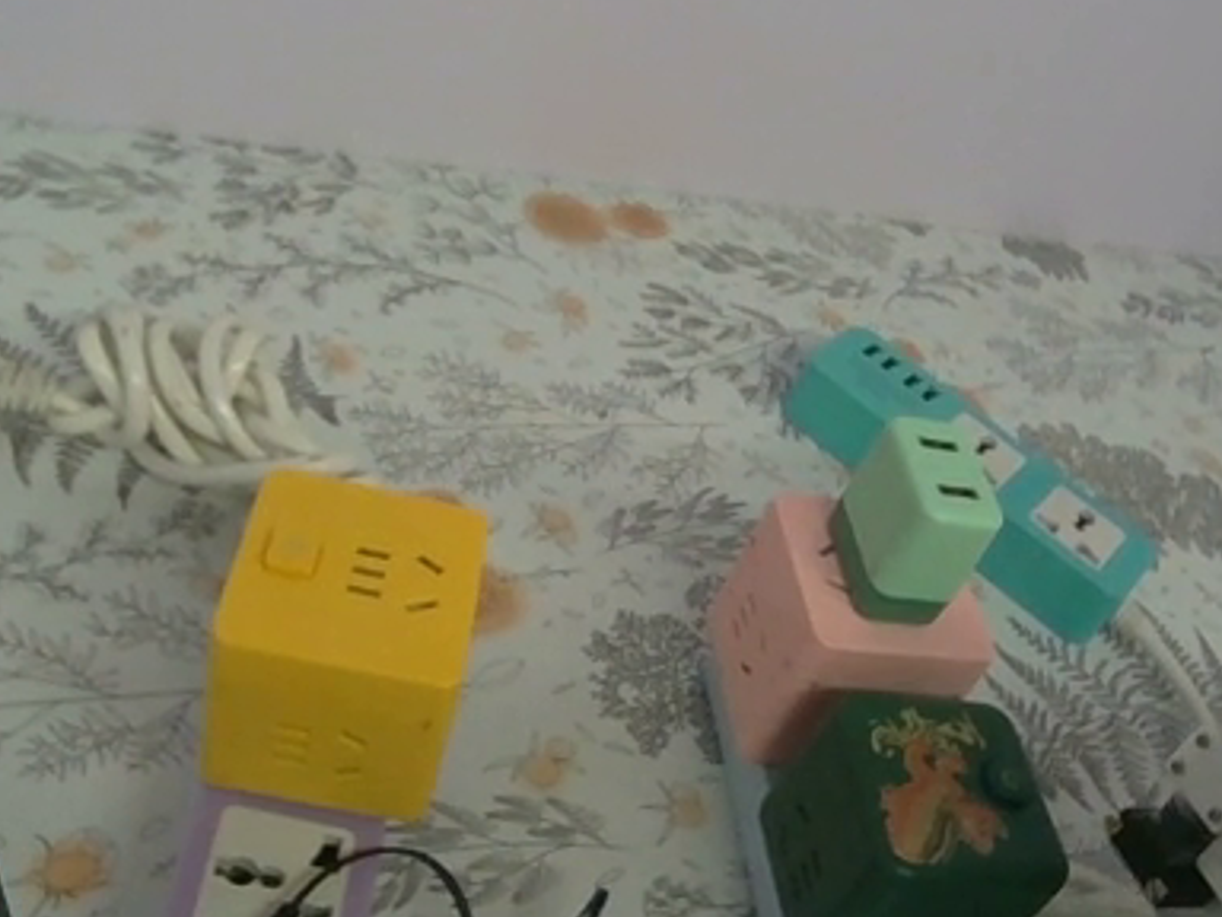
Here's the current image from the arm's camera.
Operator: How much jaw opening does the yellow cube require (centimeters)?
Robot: Around 5.8 centimetres across.
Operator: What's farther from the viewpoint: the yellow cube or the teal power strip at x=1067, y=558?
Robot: The teal power strip.
